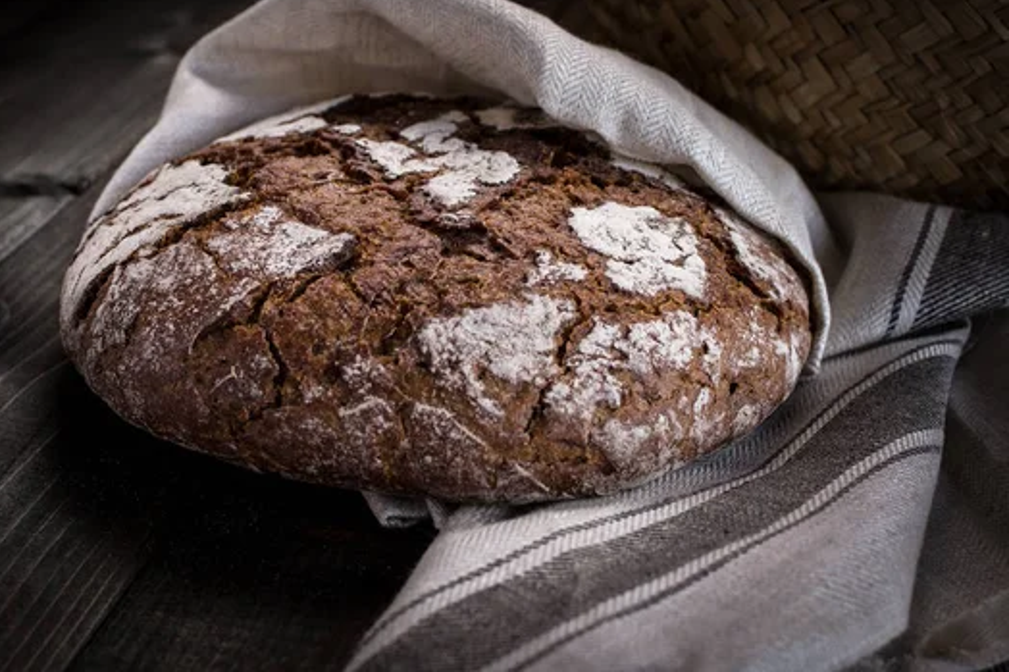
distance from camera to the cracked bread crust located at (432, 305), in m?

Around 0.658 m.

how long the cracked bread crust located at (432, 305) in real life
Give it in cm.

Maybe 24.0 cm.

